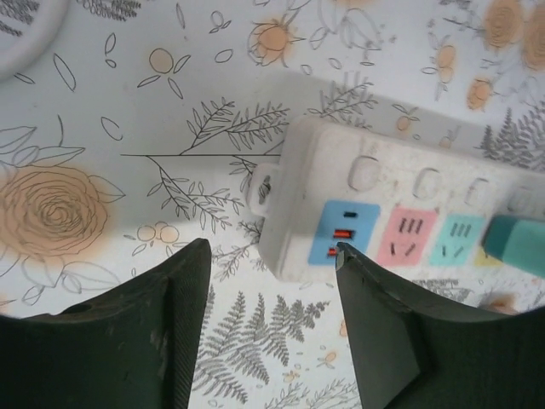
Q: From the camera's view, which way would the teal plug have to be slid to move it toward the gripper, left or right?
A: left
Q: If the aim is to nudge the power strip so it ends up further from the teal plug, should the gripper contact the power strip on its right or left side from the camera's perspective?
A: right
